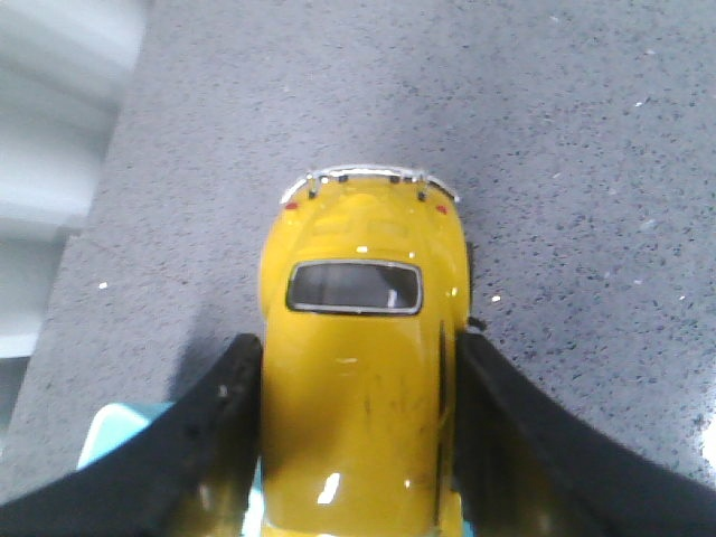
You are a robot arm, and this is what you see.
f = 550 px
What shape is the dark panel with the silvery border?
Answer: It is a wide rectangle with rounded corners.
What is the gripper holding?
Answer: a yellow toy car
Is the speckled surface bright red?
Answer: No, it's dark grey.
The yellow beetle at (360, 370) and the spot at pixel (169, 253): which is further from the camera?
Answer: the spot at pixel (169, 253)
